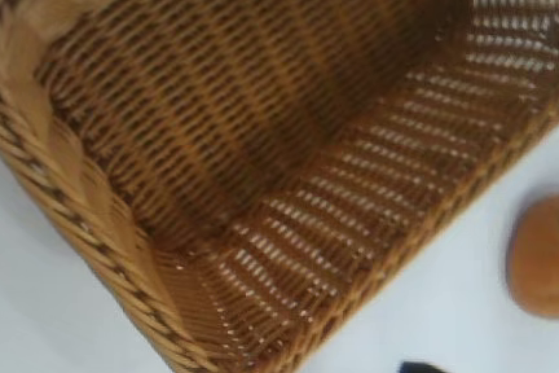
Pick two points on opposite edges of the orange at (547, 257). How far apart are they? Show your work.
Real size ≈ 9.6 cm
Edge pixels: (547, 191), (547, 317)
Size in pixels = 317 - 191 = 126 px
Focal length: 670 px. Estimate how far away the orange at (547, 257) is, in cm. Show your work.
Distance = focal length × real size / size in pixels = 670 × 9.6 / 126 = 51.0 cm
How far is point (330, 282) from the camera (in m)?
0.31
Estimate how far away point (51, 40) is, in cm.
29.5
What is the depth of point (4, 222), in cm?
31.3
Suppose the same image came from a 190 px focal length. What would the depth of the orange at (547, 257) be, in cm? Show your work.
Distance = focal length × real size / size in pixels = 190 × 9.6 / 126 = 14.5 cm
